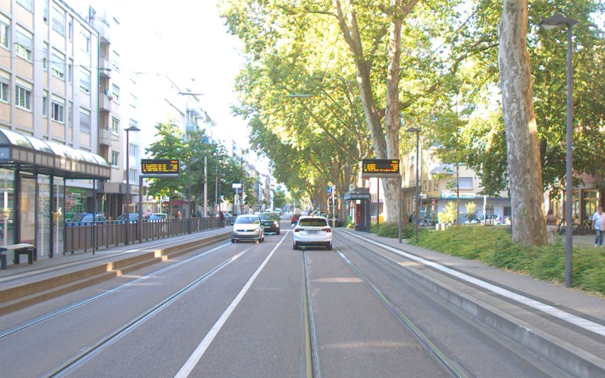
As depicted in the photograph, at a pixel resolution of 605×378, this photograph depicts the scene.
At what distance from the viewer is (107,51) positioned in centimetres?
6310

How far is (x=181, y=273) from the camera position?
1975cm

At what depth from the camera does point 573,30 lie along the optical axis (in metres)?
13.1

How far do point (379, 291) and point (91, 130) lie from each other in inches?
1840

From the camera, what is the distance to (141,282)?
17122mm

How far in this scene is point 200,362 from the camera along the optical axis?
25.3ft

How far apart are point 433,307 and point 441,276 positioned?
2.34 meters

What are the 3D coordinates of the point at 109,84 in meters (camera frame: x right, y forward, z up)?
(-16.04, 63.21, 8.23)

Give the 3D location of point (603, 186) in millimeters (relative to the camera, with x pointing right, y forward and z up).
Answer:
(21929, 54209, 168)

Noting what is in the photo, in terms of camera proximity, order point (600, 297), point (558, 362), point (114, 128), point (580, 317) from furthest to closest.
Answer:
point (114, 128) > point (600, 297) > point (580, 317) > point (558, 362)

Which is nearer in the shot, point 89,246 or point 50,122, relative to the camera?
point 89,246

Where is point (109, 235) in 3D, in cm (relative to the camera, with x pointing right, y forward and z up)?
(-717, 2806, -164)

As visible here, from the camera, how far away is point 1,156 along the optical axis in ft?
49.3

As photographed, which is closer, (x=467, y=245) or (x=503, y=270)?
(x=503, y=270)

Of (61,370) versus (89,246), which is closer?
(61,370)

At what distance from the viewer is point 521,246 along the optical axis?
17.4 metres

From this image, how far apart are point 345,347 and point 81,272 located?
29.5 feet

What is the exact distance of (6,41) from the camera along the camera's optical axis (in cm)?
4215

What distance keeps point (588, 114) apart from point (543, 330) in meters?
43.8

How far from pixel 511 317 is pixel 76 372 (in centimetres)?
483

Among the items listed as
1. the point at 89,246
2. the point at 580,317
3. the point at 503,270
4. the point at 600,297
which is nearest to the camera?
the point at 580,317

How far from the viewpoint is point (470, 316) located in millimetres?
10182

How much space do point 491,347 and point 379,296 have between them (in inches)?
224
